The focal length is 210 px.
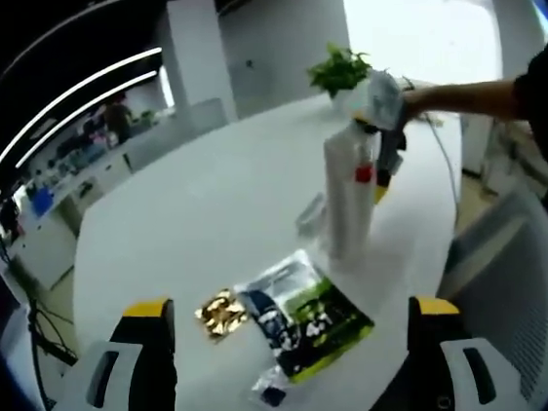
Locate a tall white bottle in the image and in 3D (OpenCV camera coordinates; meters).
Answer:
(345, 195), at (0.070, -0.010, 0.195)

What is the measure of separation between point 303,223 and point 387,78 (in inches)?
10.15

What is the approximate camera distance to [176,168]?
737 millimetres

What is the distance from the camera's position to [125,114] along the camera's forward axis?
265.5cm

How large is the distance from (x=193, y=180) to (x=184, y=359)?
51.1 centimetres

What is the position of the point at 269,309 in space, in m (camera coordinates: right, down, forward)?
(-0.007, 0.132, 0.241)

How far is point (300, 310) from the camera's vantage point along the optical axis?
0.756 feet

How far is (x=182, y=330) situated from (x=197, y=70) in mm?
2773

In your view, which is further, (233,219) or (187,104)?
(187,104)

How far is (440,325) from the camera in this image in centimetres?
5.6

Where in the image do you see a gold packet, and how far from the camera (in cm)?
[221,314], 24.7 cm

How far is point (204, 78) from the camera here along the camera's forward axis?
2.20 m

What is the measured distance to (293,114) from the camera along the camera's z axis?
1059mm

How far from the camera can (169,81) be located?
2.15m

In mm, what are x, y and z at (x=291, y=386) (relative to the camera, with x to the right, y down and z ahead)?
(16, 192, 157)

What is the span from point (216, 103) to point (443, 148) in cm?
185.9

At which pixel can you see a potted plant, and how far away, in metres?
(341, 69), 0.804 metres

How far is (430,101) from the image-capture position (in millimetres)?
215

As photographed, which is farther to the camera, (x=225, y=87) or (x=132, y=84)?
(x=132, y=84)

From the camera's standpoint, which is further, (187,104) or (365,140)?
(187,104)

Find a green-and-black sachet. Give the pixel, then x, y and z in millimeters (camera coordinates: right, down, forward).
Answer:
(310,318), at (43, 136, 219)
